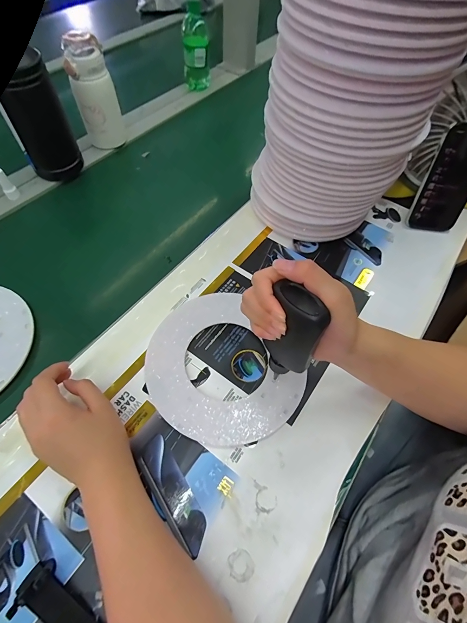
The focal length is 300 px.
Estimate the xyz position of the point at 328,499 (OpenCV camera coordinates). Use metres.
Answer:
(0.097, 0.192, 0.306)

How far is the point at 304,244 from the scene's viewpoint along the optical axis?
19.25 inches

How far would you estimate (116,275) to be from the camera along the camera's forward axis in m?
0.659

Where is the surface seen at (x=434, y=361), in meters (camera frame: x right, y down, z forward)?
(0.201, 0.051, 0.305)

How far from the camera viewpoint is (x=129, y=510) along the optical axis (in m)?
0.255

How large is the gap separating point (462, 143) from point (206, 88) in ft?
1.882

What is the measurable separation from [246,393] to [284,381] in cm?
4.7

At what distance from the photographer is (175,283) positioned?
1.429 feet

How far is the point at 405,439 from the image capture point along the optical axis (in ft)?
1.543

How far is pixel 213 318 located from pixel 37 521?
0.276 meters

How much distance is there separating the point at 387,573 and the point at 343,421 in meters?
0.148

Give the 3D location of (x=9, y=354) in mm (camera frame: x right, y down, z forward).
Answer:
(-277, 54, 372)

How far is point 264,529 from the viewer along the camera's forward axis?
0.291 metres

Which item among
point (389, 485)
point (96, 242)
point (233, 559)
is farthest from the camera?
point (96, 242)

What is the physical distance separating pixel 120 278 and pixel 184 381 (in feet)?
1.297

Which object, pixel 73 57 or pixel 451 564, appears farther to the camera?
pixel 73 57

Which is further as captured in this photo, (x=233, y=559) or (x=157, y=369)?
(x=157, y=369)

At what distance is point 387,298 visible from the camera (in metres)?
0.436

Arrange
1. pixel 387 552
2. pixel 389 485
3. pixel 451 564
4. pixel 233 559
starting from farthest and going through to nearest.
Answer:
pixel 389 485, pixel 387 552, pixel 233 559, pixel 451 564

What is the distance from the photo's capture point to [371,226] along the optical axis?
20.34 inches

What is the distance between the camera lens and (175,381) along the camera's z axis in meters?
0.354

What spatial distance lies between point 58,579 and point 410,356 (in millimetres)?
377

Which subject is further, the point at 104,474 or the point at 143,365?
the point at 143,365
